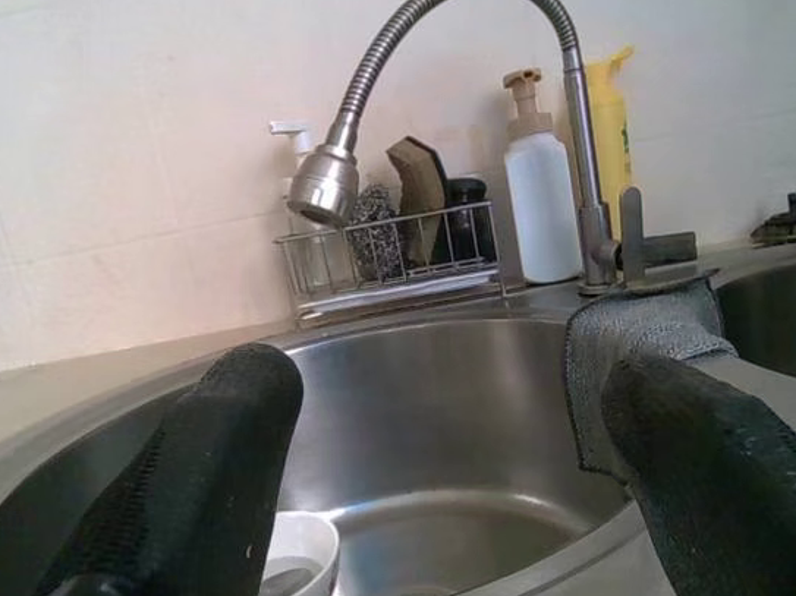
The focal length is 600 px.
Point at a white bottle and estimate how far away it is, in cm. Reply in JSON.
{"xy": [537, 157], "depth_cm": 54.4}
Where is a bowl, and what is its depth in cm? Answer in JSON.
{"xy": [305, 539], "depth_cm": 46.5}
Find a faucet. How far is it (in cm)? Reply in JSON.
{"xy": [321, 195], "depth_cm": 35.8}
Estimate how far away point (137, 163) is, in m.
0.630
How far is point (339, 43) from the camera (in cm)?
59.5
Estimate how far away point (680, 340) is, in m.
0.348
